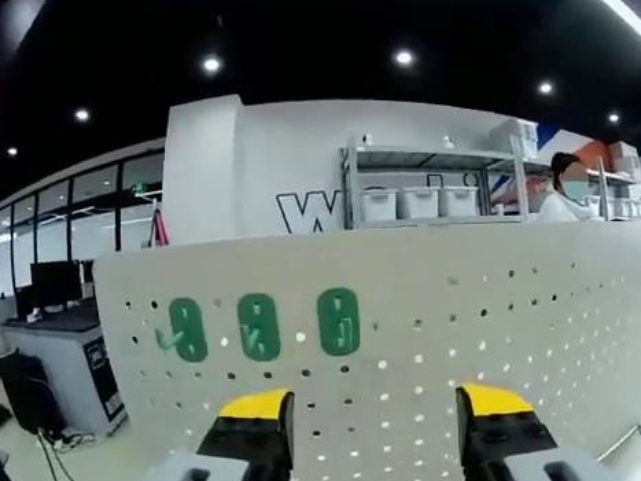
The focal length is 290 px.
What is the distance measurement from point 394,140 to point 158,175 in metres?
2.771

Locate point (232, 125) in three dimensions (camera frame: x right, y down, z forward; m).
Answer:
(-0.812, -1.012, 2.374)

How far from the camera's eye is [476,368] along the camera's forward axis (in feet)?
0.584

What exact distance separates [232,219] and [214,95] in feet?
4.857

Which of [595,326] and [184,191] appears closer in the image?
[595,326]

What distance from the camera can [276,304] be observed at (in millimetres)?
177

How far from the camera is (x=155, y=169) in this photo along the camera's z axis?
3.124 meters

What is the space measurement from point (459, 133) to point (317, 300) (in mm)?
3149

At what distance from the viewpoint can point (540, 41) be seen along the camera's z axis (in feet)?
5.593

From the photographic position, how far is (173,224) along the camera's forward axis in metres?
2.337

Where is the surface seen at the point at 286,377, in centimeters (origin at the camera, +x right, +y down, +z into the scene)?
(-2.5, 8.9, 17.7)

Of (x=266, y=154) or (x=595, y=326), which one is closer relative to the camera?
(x=595, y=326)

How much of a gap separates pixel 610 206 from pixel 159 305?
4.270 m

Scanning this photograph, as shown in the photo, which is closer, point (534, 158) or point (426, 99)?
point (534, 158)

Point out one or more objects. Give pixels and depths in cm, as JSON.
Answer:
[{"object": "white curved pegboard", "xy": [500, 331], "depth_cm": 17.8}, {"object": "person", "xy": [562, 194], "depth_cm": 116.1}, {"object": "metal shelf", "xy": [431, 199], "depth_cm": 207.9}]

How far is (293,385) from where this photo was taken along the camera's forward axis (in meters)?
0.177

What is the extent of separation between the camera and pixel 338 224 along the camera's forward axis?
2.637 meters

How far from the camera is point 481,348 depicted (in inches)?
7.02
